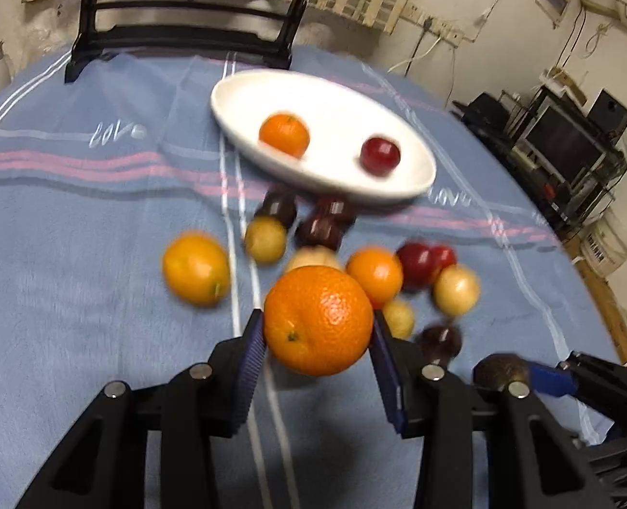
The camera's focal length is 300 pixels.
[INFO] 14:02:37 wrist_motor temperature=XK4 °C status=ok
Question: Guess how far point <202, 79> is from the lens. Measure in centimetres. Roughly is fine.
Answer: 33 cm.

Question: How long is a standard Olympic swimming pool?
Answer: A standard Olympic swimming pool is 50 metres long.

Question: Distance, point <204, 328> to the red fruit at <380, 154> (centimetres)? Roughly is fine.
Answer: 22 cm.

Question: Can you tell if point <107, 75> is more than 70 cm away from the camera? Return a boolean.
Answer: False

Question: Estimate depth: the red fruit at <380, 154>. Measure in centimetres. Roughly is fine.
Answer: 27 cm.

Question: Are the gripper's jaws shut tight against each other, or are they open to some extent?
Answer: Partly open, around an orange

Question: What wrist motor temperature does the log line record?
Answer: XK4 °C

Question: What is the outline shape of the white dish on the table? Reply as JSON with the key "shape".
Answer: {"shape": "oval"}

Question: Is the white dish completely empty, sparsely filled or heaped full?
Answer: Sparsely filled

